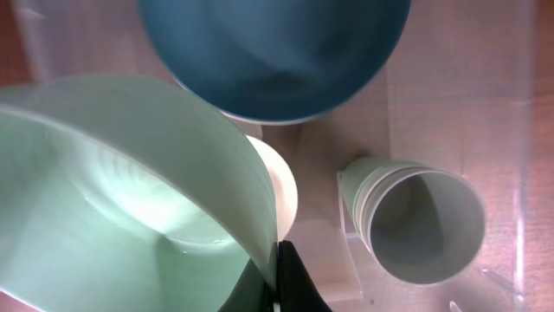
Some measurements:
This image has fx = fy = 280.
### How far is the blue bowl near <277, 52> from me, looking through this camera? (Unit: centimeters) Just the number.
25.5

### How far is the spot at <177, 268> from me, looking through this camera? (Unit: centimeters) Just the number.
14.1

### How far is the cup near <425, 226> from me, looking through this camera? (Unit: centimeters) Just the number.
22.6

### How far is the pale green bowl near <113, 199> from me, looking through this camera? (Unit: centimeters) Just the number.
13.6

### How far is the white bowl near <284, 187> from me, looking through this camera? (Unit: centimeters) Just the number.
23.2

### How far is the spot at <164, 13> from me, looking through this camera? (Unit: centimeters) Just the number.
22.0

